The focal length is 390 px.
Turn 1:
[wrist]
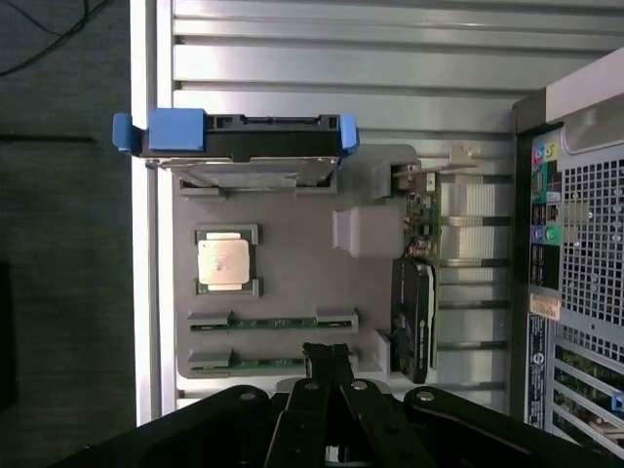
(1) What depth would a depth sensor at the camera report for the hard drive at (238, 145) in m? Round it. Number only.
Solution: 0.19
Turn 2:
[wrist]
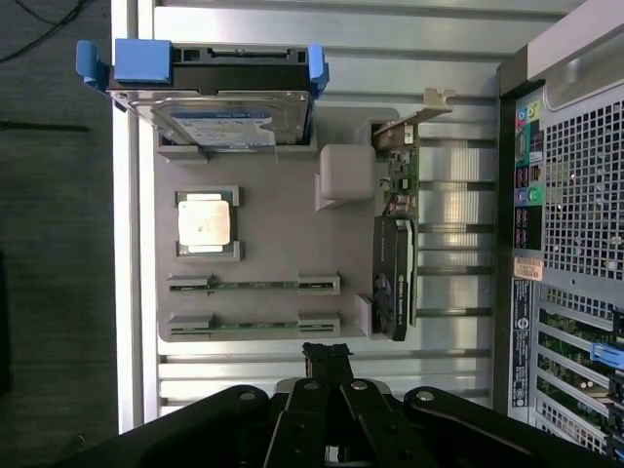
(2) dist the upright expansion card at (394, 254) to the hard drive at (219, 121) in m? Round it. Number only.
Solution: 0.15
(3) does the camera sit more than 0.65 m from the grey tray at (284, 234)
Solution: No
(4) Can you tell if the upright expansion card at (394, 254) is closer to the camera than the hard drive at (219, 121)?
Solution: No
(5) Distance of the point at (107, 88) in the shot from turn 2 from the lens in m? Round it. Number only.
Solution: 0.19
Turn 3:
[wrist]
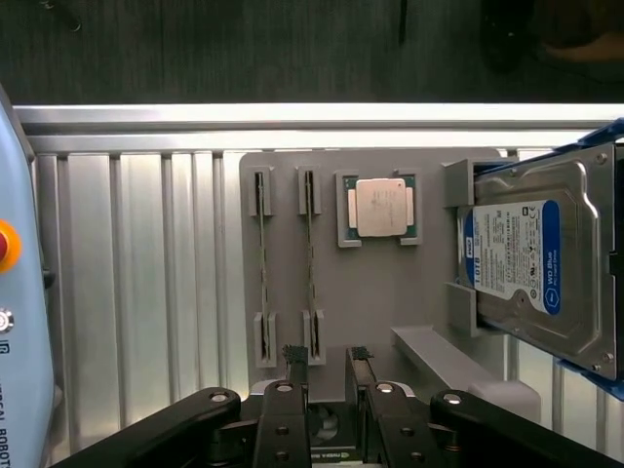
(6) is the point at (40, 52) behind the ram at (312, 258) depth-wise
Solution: Yes
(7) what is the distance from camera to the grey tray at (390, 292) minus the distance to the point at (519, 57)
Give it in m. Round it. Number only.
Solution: -0.89
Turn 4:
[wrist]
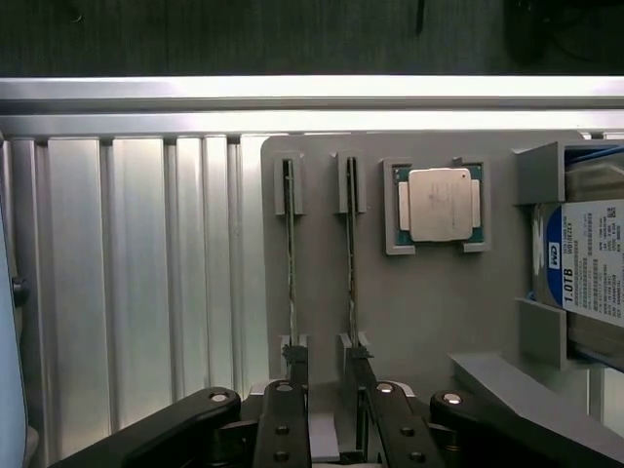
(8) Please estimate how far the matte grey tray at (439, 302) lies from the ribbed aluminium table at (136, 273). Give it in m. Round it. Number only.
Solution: 0.19
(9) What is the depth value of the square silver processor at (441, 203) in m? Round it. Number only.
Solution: 0.23
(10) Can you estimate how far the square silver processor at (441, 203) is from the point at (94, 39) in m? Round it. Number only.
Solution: 1.19
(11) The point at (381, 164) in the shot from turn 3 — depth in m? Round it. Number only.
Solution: 0.30
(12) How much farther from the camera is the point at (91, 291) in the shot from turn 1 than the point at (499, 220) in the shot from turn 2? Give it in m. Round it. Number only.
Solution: 0.83
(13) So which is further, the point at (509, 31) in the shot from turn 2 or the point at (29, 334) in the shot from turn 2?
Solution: point at (29, 334) in the shot from turn 2
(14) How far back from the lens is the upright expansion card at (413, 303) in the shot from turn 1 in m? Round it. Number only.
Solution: 0.28
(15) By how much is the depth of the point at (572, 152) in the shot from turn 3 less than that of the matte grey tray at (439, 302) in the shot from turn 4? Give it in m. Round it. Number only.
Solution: 0.06
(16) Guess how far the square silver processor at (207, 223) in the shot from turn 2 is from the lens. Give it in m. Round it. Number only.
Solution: 0.32
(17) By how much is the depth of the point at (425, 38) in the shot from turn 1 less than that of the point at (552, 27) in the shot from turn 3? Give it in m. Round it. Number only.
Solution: 0.84
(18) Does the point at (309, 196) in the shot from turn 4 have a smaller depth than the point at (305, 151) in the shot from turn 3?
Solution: Yes
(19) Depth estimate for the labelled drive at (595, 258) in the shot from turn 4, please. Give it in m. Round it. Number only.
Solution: 0.19
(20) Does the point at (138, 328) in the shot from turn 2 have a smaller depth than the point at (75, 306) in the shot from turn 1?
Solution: Yes
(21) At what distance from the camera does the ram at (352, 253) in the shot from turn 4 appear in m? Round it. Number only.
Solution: 0.22
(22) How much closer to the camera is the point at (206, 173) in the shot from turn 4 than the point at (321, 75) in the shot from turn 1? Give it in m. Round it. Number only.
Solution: 0.10
